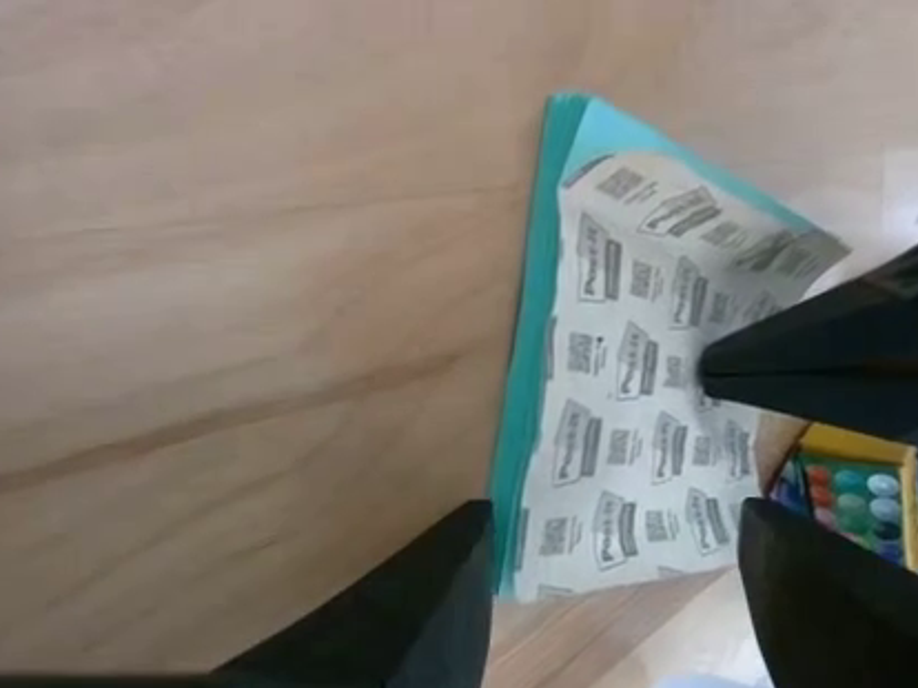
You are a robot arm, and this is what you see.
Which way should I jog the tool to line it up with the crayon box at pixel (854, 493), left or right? right
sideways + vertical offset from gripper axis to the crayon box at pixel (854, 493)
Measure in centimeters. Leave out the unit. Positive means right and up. [6.9, -3.1]
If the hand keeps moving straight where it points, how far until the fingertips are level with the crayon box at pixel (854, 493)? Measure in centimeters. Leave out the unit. 7.0
